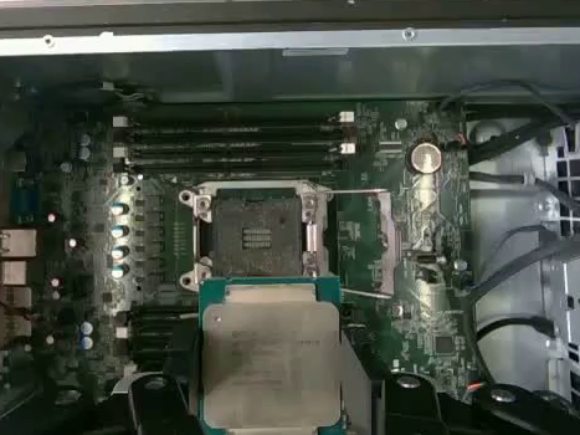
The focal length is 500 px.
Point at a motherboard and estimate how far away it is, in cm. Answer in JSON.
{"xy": [149, 200], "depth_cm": 32.7}
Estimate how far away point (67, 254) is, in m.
0.328
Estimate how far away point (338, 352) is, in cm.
15.5
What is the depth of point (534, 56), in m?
0.236
